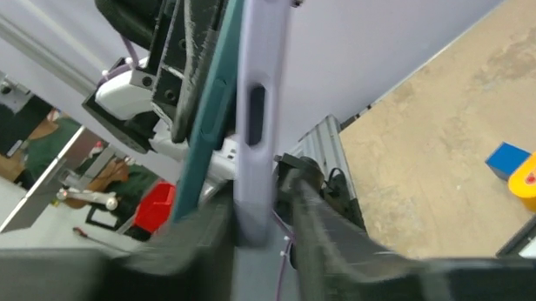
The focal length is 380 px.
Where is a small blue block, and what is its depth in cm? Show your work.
Location: (508, 156)
Endpoints: (494, 172), (517, 147)
Size in the image = √((517 - 494)² + (172 - 147)²) = 34 px
Actual size ≈ 3.7 cm
Depth = focal length × actual size / size in the image = 380 × 3.7 / 34 = 41.4 cm
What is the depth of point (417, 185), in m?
0.535
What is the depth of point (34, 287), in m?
0.033
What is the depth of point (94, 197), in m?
1.682
